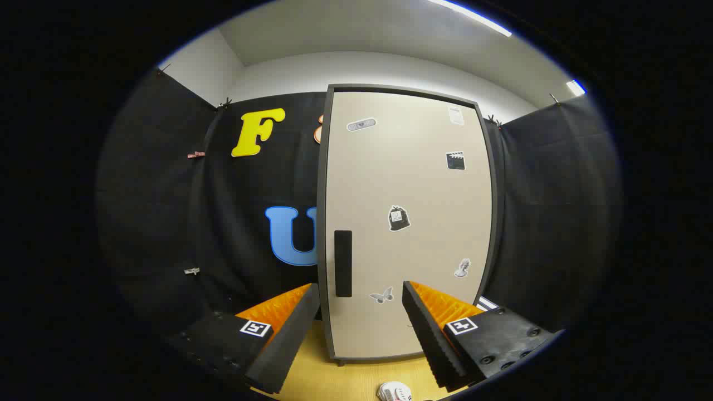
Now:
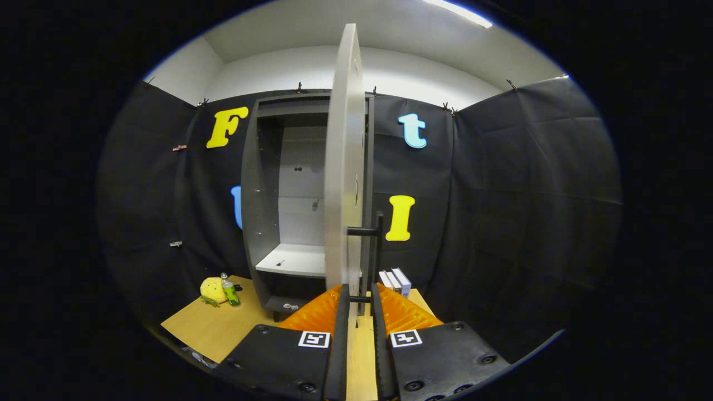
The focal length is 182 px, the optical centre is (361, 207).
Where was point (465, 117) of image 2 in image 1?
[512, 130]
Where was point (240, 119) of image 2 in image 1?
[276, 123]
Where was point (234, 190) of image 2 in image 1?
[270, 210]
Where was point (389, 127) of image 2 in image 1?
hidden
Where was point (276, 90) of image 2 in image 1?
[319, 93]
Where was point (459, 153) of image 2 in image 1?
[510, 168]
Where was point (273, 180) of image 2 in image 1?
hidden
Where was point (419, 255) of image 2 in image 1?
hidden
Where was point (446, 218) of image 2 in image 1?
[499, 235]
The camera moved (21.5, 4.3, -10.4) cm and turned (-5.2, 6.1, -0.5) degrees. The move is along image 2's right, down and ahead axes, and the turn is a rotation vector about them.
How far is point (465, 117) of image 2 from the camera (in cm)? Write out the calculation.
Same point in image 1: (512, 130)
Lens distortion: too large to triangulate
Estimated depth ≈ 89.7 cm
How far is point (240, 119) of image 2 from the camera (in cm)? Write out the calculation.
Same point in image 1: (276, 123)
Lens distortion: too large to triangulate
Estimated depth ≈ 74.4 cm
